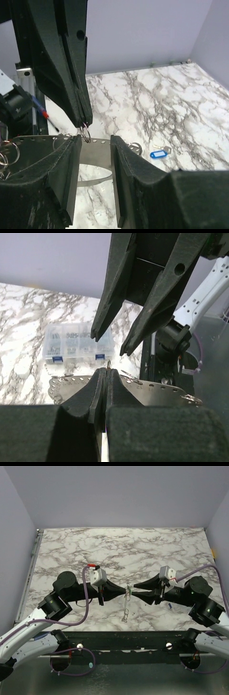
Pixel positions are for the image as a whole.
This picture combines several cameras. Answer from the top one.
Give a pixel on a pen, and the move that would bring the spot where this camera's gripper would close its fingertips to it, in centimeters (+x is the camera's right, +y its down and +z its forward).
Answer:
(41,109), offset (-22.5, -3.7, 45.3)

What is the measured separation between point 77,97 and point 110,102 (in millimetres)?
505

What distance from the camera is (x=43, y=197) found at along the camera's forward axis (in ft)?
0.203

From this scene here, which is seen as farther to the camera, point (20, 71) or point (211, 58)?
point (211, 58)

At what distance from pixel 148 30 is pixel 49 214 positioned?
83.0 cm

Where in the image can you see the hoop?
[87, 134]

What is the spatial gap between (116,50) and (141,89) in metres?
0.211

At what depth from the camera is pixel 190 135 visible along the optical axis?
598 mm

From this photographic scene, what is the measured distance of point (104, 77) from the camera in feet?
2.527

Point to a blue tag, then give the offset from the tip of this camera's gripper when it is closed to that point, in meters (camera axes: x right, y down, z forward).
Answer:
[158,153], offset (0.138, 0.091, 0.388)

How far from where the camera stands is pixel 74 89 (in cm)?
16.5

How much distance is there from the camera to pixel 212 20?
2.622ft

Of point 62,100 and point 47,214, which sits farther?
point 62,100

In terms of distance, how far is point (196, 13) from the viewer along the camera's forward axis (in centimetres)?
80.4

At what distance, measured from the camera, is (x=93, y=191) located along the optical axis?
1.470 feet

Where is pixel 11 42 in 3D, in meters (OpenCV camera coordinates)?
(-0.367, -0.256, 0.638)

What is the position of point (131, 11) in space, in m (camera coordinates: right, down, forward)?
(0.061, -0.386, 0.706)

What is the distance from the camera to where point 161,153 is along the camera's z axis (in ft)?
1.766

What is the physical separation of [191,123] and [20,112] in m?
0.526

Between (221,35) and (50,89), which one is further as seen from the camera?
(221,35)
